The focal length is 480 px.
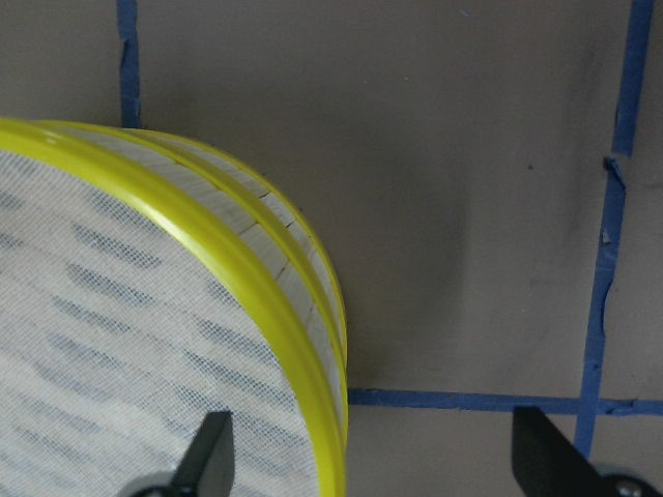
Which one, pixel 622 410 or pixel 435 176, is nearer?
pixel 435 176

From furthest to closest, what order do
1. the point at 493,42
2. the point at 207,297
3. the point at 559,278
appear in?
the point at 559,278 > the point at 493,42 > the point at 207,297

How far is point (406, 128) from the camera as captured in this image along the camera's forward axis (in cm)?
23.4

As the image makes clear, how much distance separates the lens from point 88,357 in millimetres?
172

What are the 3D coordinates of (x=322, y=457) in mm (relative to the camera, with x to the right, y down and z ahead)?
(-3, 61, 141)

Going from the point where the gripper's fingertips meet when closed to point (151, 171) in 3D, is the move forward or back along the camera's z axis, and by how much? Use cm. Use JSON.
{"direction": "back", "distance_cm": 3.0}

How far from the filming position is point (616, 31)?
8.70 inches

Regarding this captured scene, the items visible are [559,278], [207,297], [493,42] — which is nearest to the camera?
[207,297]

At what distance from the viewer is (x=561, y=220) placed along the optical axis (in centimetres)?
23.9

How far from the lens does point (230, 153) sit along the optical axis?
0.791 ft

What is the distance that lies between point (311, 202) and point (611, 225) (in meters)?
0.150

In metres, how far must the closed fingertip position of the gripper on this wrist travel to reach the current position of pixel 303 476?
0.034

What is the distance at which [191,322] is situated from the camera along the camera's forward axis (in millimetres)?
166

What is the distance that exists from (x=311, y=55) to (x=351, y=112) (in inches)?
1.29

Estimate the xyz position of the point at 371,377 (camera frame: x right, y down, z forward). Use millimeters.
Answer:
(20, 70, 261)

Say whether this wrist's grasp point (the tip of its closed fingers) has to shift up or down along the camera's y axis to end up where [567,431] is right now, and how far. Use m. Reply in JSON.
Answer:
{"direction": "down", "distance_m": 0.042}

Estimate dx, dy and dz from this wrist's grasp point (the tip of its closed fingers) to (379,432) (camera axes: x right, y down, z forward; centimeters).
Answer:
(1.4, 4.5, 10.8)

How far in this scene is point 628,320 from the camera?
0.814ft

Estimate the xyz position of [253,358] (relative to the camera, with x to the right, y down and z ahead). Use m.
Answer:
(-0.028, 0.038, 0.166)

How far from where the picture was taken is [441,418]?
0.264 m

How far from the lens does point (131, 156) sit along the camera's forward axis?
0.436 feet

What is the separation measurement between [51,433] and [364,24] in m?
0.217

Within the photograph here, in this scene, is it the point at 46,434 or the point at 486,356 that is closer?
the point at 46,434

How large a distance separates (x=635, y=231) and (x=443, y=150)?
0.341 feet

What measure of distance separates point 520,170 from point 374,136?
73 mm

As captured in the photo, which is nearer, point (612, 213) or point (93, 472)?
point (93, 472)

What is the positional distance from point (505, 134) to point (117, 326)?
190 millimetres
